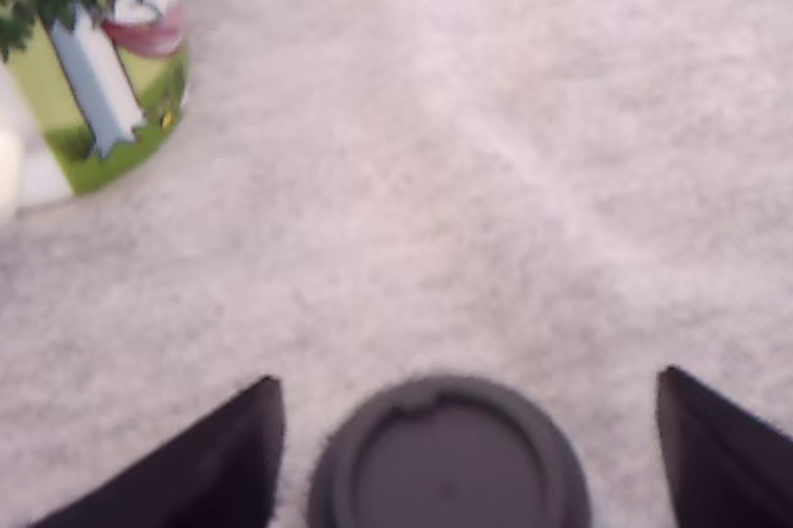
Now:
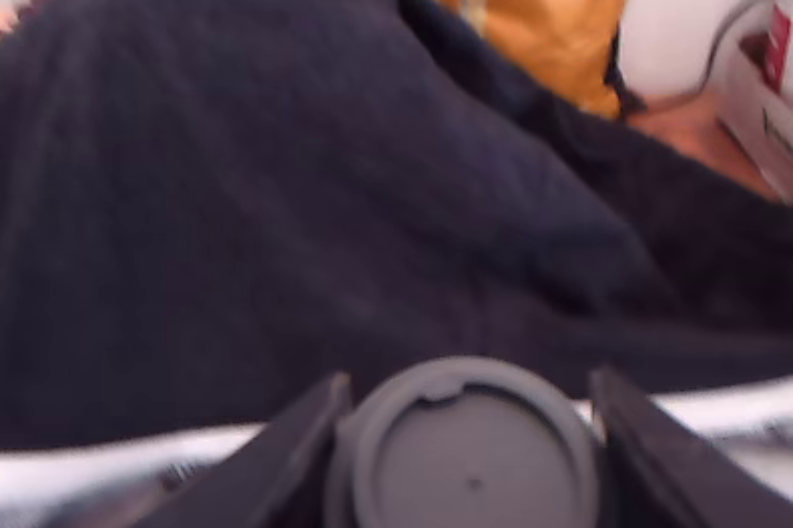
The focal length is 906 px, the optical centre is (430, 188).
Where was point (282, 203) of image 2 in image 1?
out of view
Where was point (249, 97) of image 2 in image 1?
out of view
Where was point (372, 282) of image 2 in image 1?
out of view
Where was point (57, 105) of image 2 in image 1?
out of view
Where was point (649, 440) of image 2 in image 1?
on the gripper
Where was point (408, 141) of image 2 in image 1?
out of view
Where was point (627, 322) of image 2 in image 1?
out of view
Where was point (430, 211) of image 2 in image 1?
out of view
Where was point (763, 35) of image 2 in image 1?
out of view
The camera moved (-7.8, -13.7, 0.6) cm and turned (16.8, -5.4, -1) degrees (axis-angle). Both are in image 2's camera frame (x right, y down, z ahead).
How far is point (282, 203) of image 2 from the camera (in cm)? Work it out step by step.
Match in image 1: out of view, so can't triangulate
Depth by eye: about 28.5 cm
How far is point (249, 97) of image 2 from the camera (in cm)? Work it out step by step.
Match in image 1: out of view, so can't triangulate
Depth by eye: about 27.4 cm
